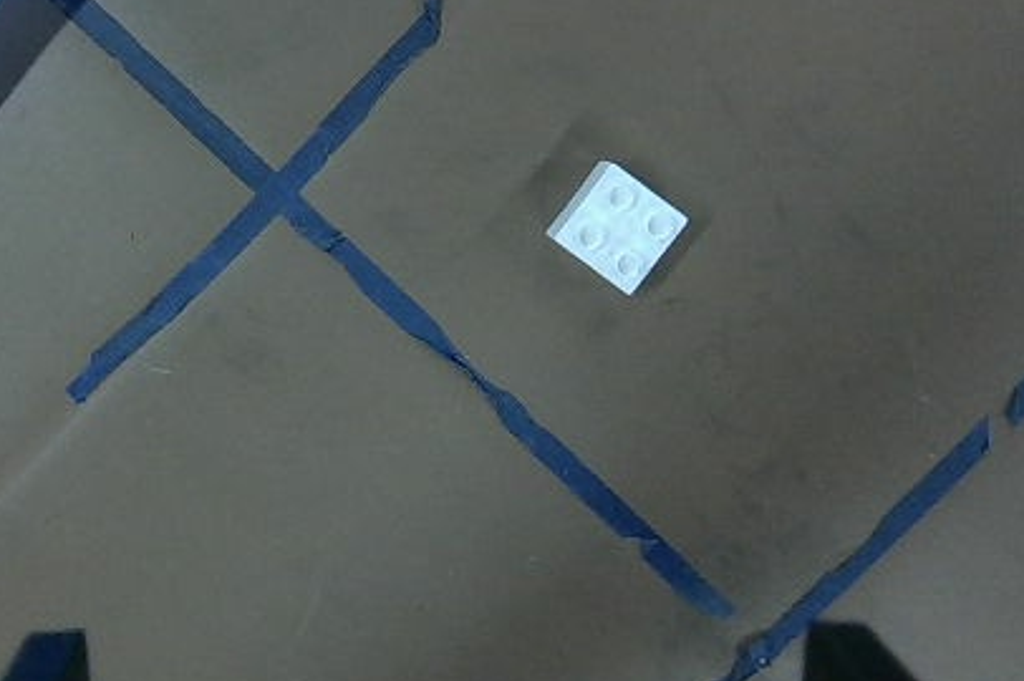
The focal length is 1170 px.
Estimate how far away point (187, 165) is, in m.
0.396
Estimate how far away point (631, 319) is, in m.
0.401
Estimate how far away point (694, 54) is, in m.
0.391
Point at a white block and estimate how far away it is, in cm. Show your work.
Position in the image: (619, 225)
Opposite edges: (576, 195), (659, 257)
Size in the image = sqrt((659 - 576)**2 + (257 - 195)**2) = 104 px
True size ~ 3.4 cm
Depth = focal length * true size / size in the image = 1170 * 3.4 / 104 = 38.2 cm
